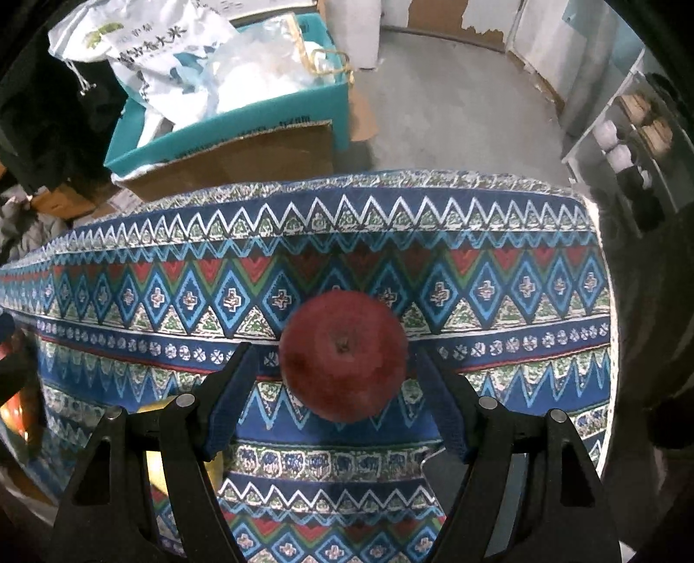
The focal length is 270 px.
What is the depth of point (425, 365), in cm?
10.0
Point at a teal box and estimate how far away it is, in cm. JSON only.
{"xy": [321, 102], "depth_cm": 26.4}
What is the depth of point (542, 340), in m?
0.151
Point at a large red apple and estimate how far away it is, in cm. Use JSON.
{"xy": [343, 344], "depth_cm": 11.6}
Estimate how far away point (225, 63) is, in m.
0.240
